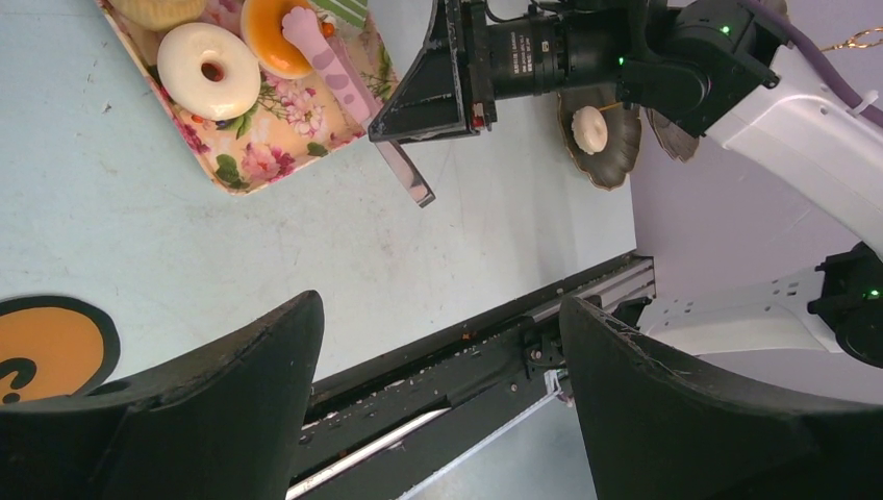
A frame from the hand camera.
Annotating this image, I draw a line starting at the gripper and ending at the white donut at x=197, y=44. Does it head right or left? left
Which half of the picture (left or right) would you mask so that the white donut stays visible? right
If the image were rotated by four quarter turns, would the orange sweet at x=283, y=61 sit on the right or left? left
